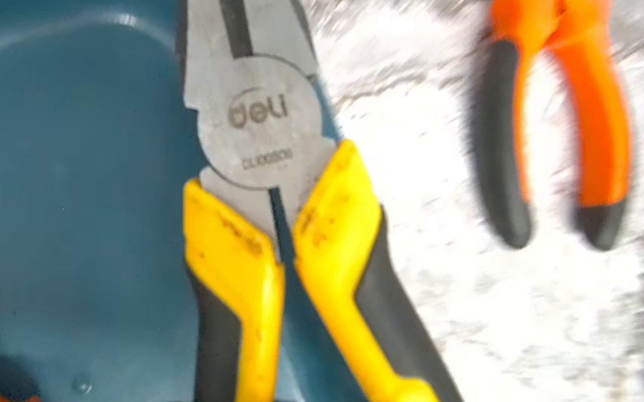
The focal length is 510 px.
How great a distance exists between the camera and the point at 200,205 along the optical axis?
9.2cm

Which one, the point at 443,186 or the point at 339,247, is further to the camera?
the point at 443,186

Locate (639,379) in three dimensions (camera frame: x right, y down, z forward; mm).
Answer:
(113, 60, 219)

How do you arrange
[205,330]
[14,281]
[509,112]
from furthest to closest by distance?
[509,112]
[14,281]
[205,330]

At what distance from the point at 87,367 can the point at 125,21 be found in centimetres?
10.7

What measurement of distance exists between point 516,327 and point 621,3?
5.19 inches

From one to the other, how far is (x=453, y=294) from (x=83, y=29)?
0.156 metres

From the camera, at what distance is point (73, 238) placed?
156 mm

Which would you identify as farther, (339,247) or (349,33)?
(349,33)

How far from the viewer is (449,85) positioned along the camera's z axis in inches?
7.97

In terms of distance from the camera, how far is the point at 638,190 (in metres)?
0.225

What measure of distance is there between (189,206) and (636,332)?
19.3 centimetres

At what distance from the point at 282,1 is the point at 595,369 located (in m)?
0.180

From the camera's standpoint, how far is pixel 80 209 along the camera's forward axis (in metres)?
0.157

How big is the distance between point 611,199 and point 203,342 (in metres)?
0.168

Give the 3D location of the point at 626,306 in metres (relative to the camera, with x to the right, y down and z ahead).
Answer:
(0.111, 0.035, 0.220)

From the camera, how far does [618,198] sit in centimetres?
20.1

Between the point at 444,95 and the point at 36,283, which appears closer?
the point at 36,283

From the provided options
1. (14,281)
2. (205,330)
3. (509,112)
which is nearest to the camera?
(205,330)

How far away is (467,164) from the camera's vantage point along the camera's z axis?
0.665ft

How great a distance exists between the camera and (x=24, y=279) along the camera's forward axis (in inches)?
5.95

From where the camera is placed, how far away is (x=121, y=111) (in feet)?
0.530

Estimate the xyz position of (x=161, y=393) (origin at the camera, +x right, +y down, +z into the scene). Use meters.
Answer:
(-0.052, 0.057, 0.163)
